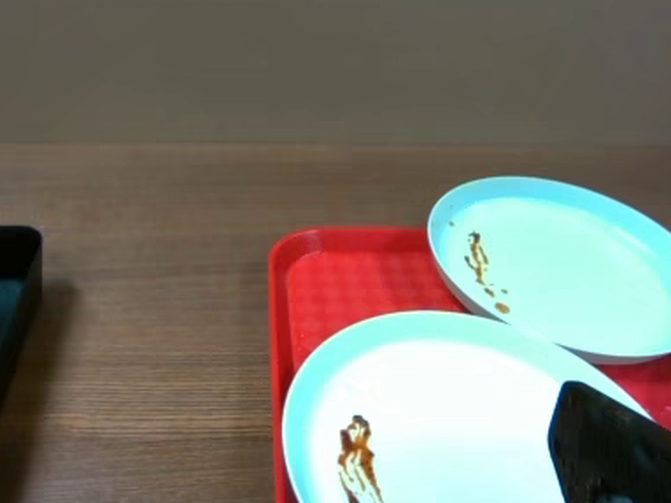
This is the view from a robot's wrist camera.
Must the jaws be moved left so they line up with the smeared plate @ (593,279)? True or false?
false
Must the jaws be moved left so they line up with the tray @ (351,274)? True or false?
false
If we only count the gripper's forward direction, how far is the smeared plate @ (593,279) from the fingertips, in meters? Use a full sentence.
Depth-wise, along the approach, the smeared plate @ (593,279) lies in front of the fingers by 0.271 m.
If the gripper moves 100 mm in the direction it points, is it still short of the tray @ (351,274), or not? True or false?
true
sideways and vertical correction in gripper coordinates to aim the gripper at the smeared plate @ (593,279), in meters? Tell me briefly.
Move 0.231 m right and 0.147 m down.
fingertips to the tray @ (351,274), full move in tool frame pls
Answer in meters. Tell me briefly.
Go 0.059 m right, 0.148 m down and 0.280 m forward.
